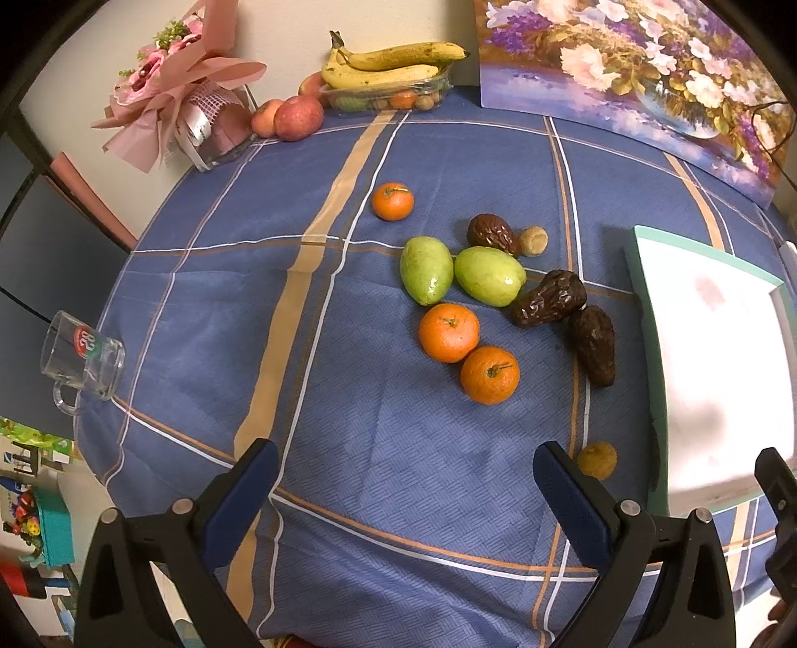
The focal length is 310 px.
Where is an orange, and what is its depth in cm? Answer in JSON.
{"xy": [449, 327], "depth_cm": 18.2}
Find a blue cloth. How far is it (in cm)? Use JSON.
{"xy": [411, 527], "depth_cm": 16.8}
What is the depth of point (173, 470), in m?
0.204
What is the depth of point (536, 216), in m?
0.234
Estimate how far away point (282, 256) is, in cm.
26.0
